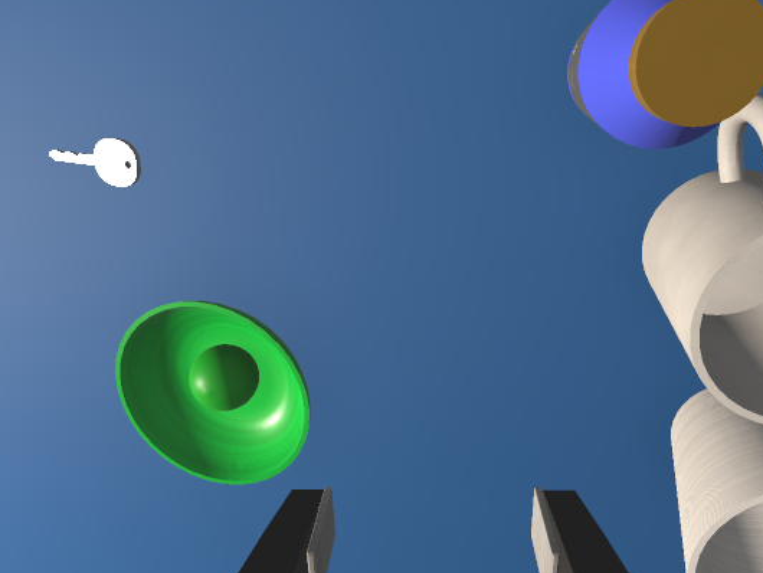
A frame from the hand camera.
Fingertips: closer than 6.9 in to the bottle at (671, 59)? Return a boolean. True
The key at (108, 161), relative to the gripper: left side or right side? Left.
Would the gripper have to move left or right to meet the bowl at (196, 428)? Left.
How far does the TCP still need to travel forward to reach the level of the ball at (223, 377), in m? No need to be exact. 0.20 m.
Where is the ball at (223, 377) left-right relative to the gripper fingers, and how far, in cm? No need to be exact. Left by 12 cm.
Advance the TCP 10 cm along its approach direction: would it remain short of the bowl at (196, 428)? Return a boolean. True
